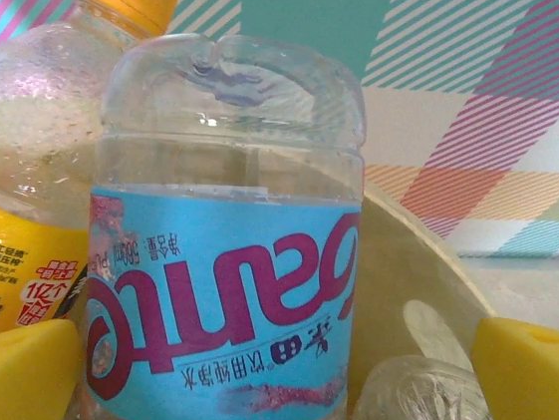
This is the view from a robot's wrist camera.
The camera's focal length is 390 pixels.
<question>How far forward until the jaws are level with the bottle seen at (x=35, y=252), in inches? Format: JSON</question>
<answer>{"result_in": 1.0}</answer>
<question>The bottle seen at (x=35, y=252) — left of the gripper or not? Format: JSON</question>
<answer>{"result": true}</answer>
